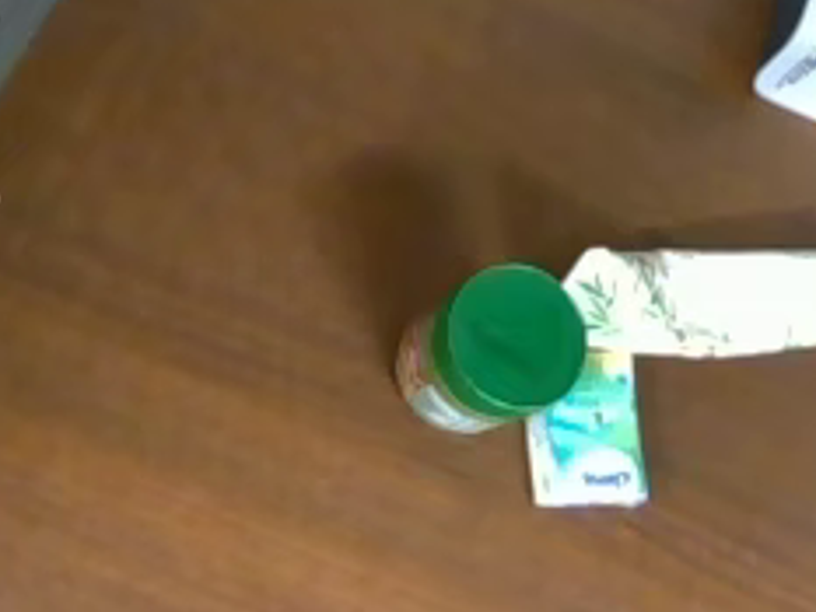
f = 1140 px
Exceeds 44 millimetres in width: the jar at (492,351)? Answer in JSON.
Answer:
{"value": true}
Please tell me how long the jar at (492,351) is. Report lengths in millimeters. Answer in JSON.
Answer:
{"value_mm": 94}
